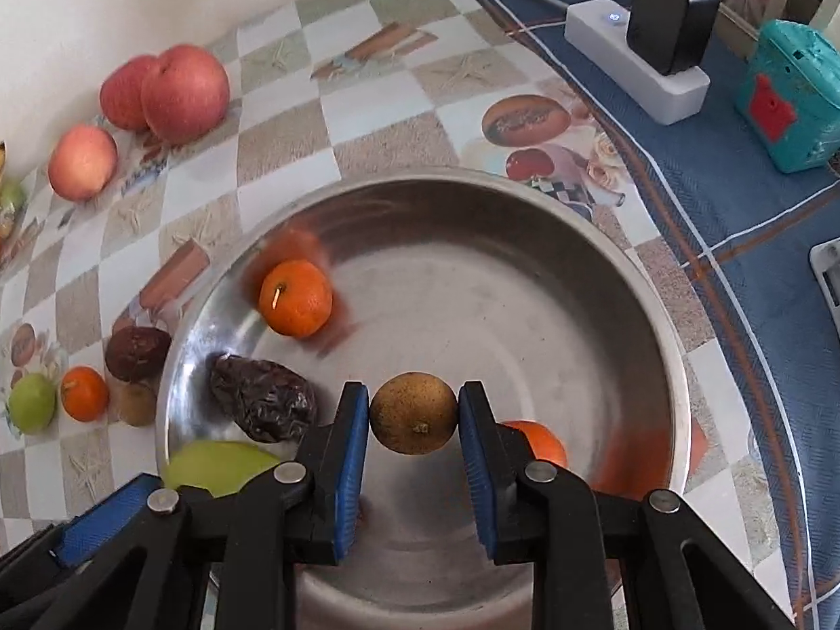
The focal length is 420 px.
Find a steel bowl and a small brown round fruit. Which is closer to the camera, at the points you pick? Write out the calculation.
Steel bowl: at (546, 242), depth ≈ 17.4 cm
Small brown round fruit: at (413, 413), depth ≈ 11.3 cm
Compare the depths: 11.3 < 17.4
Closer to the camera: small brown round fruit
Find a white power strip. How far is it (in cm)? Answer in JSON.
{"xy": [630, 60], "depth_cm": 20.7}
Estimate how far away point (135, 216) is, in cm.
25.6
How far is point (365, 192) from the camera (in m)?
0.19
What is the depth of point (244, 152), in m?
0.25
